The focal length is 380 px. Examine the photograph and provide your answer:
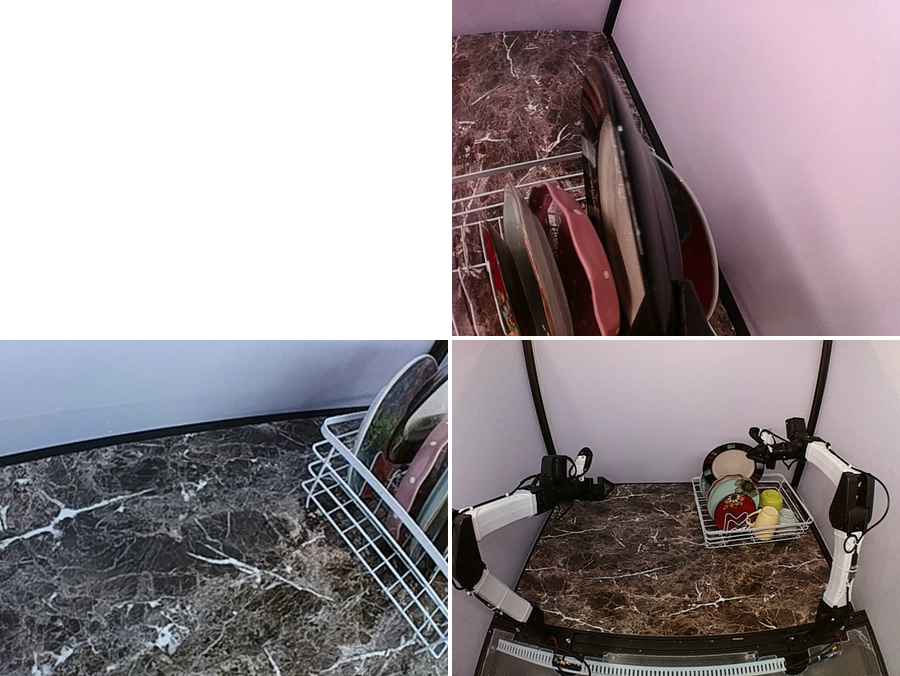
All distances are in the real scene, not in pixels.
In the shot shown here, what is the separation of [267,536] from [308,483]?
0.122 m

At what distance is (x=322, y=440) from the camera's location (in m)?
0.595

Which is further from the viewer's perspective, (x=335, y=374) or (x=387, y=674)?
(x=335, y=374)

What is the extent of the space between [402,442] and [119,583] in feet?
1.157

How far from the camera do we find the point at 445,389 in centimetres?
37.9

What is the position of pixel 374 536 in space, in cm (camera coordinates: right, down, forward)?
(20.5, 3.7, 49.1)

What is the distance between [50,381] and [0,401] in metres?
0.060

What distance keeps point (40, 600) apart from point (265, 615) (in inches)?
8.46

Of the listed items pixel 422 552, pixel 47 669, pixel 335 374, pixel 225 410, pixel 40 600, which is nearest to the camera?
pixel 47 669

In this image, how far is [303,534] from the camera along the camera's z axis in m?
0.453

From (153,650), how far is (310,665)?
155mm

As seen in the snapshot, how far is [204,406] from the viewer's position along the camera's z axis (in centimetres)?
53.1

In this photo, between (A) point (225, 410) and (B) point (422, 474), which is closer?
(B) point (422, 474)

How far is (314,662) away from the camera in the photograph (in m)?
0.351

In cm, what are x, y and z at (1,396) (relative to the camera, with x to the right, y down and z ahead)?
(-23.4, -12.1, 34.5)

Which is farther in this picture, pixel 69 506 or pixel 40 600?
pixel 69 506

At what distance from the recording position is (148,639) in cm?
31.6

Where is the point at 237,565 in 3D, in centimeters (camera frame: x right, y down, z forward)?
(1.5, 6.0, 39.6)

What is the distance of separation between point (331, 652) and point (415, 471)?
207mm

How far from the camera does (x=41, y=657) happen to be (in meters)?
0.273

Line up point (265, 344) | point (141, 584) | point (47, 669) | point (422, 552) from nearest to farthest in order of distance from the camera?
1. point (47, 669)
2. point (141, 584)
3. point (422, 552)
4. point (265, 344)

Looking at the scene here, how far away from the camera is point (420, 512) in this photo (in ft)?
1.291

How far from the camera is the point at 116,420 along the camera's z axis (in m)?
0.466
